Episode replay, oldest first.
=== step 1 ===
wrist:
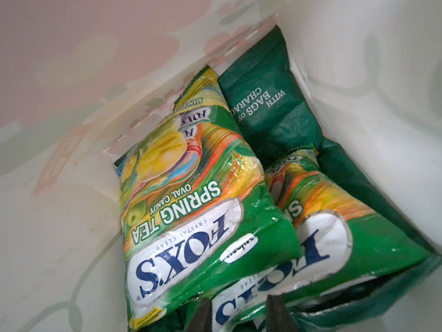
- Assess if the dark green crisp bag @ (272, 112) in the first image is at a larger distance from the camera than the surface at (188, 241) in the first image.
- yes
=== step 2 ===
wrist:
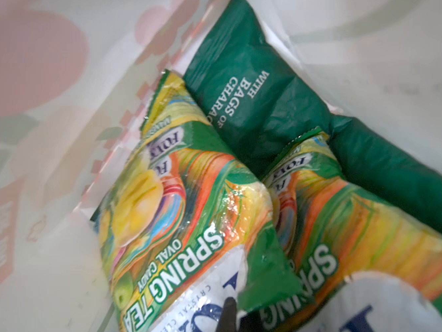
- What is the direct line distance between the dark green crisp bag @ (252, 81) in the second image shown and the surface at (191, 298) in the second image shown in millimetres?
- 119 millimeters
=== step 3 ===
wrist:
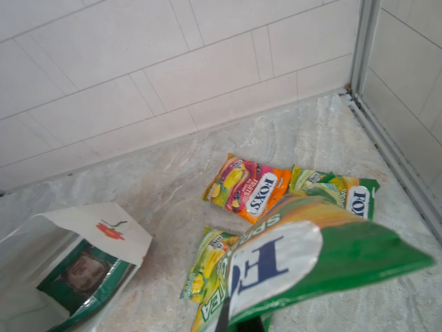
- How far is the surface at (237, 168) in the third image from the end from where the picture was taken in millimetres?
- 151 millimeters
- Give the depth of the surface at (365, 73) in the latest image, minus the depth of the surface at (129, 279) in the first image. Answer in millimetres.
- 388 millimeters
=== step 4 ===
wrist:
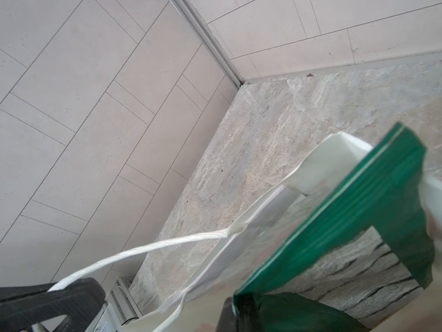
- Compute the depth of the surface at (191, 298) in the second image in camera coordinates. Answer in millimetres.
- 105 millimeters
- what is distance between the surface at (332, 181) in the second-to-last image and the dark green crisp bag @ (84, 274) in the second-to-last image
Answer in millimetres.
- 515 millimeters
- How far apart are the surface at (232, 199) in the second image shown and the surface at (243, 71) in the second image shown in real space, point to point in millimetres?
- 78 millimeters
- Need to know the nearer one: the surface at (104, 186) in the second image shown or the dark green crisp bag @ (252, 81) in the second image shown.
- the dark green crisp bag @ (252, 81) in the second image shown
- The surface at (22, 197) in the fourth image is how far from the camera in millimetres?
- 544 millimeters
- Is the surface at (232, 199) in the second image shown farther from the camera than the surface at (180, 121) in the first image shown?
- no
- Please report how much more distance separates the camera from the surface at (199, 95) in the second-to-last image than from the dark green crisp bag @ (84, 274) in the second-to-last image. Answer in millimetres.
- 184 millimeters
